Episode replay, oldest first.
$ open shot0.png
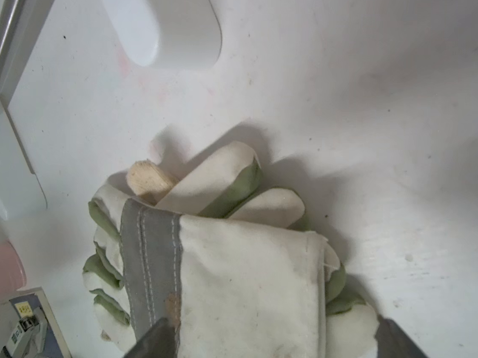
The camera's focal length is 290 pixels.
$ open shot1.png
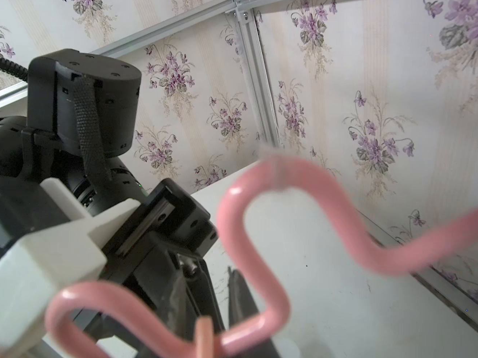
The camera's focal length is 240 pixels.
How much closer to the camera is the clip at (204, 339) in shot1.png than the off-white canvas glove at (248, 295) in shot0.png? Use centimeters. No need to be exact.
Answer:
8 cm.
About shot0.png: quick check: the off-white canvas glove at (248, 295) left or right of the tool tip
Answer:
Left.
